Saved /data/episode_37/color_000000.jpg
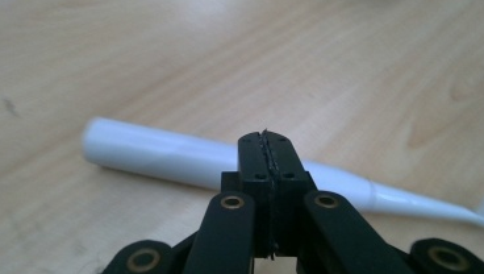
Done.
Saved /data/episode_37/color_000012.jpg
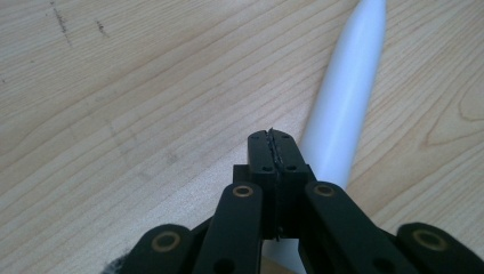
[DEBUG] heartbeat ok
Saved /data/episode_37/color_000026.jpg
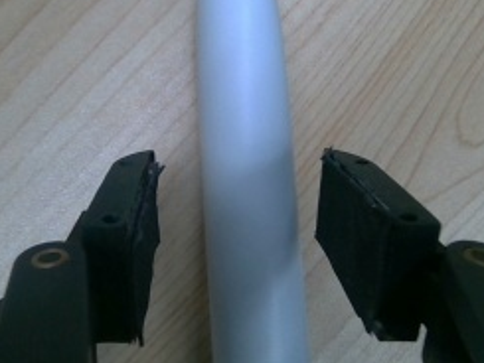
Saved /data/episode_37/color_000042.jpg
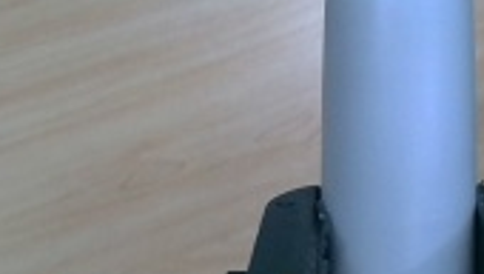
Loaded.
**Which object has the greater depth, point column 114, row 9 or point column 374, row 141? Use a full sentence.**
Between point column 114, row 9 and point column 374, row 141, the greater distance from the camera belongs to point column 114, row 9.

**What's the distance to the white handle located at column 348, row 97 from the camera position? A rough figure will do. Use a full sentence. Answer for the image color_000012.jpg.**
The camera depth at the white handle located at column 348, row 97 is 12 centimetres.

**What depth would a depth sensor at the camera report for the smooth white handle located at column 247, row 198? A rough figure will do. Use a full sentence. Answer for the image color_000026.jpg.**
The z-distance from the camera to the smooth white handle located at column 247, row 198 is 11 centimetres.

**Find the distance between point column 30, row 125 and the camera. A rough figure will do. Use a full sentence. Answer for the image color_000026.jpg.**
In camera coordinates, point column 30, row 125 has a depth of 12 centimetres.

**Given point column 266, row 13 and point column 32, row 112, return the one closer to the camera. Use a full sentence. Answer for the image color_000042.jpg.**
Point column 266, row 13 and point column 32, row 112 differ in depth, and the closer of them is point column 32, row 112.

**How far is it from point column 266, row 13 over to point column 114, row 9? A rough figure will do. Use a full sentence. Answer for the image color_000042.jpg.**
The distance from point column 266, row 13 to point column 114, row 9 is 9 centimetres.

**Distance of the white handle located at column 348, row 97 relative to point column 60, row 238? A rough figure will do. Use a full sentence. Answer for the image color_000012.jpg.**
The direct distance between point column 60, row 238 and the white handle located at column 348, row 97 works out to 15 centimetres.

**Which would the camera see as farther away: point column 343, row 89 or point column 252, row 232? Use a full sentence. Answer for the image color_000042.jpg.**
Looking at point column 343, row 89 and point column 252, row 232, the one further back is point column 252, row 232.

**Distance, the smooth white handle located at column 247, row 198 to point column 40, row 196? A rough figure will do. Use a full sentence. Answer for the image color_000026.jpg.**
Measured in 3D, the distance from the smooth white handle located at column 247, row 198 to point column 40, row 196 is 6 centimetres.

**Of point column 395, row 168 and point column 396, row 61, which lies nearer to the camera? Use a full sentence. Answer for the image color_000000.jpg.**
Looking at point column 395, row 168 and point column 396, row 61, what sits nearer the lens is point column 395, row 168.

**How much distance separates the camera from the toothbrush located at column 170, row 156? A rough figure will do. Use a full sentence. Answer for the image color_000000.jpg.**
The camera depth at the toothbrush located at column 170, row 156 is 15 centimetres.

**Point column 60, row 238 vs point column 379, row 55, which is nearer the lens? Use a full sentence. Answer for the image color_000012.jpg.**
Between point column 60, row 238 and point column 379, row 55, the lens is nearest to point column 60, row 238.

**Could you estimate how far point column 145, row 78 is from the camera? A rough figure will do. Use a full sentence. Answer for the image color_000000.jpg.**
The z-distance from the camera to point column 145, row 78 is 19 centimetres.

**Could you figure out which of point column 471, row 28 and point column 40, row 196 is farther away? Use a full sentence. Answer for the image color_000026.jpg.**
Depth comparison of point column 471, row 28 and point column 40, row 196: the farther is point column 471, row 28.

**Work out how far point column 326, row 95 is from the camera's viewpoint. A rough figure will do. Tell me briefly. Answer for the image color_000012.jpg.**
Point column 326, row 95 sits 13 centimetres from the camera.

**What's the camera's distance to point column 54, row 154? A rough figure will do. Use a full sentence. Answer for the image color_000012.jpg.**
Point column 54, row 154 appears at a camera distance of 13 centimetres.

